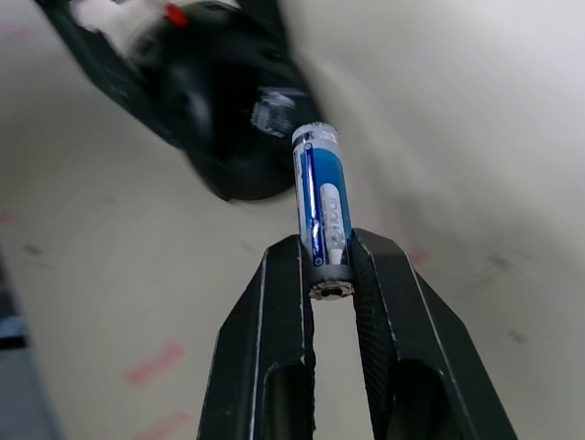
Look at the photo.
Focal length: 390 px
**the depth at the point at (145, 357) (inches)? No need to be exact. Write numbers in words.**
five inches

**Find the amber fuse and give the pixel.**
not in the image

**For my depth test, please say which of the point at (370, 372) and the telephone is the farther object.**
telephone not visible

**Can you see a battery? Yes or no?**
yes

